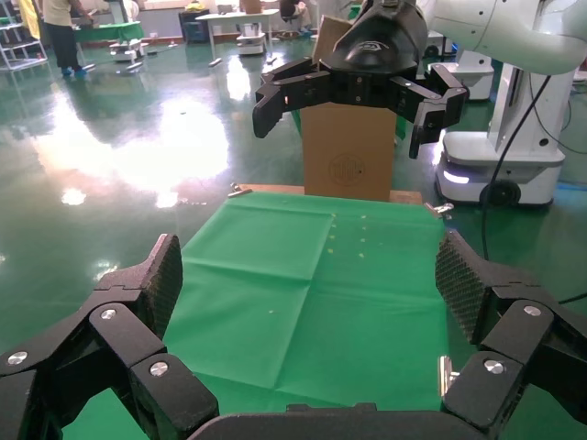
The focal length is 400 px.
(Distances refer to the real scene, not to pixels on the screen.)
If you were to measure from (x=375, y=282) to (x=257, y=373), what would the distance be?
33.1cm

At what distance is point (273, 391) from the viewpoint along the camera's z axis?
627 millimetres

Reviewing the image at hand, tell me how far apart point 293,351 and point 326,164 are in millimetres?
1007

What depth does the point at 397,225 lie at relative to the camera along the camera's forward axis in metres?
1.046

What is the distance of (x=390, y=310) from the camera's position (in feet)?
2.580

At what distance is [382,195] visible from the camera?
1645 millimetres

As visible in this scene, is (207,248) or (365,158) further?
(365,158)

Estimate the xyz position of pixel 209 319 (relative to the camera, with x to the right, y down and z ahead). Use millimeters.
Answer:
(-159, 188, 748)

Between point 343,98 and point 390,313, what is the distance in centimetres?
55.5

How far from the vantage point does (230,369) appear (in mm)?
657

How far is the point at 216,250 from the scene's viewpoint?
928 millimetres

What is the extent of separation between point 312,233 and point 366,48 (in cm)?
71.9

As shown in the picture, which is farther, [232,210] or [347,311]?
[232,210]

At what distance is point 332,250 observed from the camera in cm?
94.7

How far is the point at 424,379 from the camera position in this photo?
657mm

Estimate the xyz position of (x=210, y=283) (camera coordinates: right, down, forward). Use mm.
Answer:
(-175, 134, 834)

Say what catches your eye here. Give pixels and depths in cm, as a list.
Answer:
- carton (348,156): 156.3 cm

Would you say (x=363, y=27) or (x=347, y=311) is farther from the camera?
(x=347, y=311)
